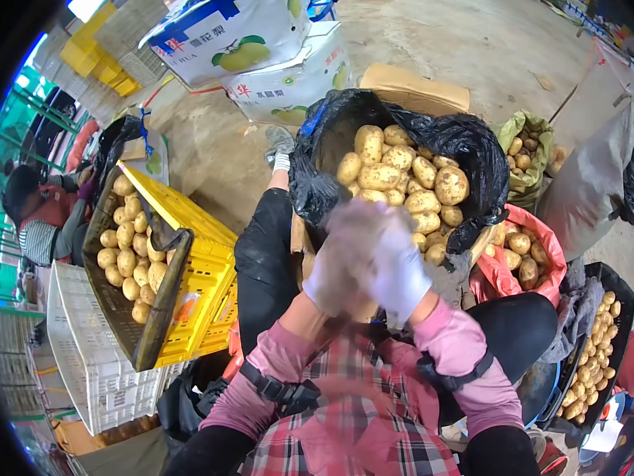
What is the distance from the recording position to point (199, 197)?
1.02 meters

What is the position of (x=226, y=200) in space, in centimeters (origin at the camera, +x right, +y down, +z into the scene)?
(-38.7, -16.2, 97.8)

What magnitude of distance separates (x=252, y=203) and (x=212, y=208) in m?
0.19

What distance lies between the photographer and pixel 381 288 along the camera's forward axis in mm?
269

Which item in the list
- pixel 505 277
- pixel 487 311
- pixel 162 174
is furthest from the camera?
pixel 162 174

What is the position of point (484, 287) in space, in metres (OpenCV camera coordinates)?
(0.515, 0.146, 0.610)

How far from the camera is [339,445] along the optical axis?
0.18m

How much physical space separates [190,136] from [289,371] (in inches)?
52.27

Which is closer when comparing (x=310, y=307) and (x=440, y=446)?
(x=440, y=446)

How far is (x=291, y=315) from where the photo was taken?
0.32 meters

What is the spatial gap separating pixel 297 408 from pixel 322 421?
0.10 meters

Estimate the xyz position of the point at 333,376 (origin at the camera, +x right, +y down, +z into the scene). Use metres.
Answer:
(0.026, 0.252, 0.394)

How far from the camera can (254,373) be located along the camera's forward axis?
29.4 cm

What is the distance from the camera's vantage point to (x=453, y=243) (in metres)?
0.45

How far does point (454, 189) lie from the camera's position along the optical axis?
0.53 meters

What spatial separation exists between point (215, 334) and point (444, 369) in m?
0.74

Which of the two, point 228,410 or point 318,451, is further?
point 228,410

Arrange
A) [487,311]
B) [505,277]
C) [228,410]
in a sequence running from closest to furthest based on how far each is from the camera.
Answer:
[228,410], [487,311], [505,277]

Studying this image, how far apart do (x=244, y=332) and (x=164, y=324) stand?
0.20 m

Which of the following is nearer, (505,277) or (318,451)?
(318,451)

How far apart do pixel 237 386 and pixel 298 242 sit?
282mm

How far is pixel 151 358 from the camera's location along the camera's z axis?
451 millimetres

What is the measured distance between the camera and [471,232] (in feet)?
1.45
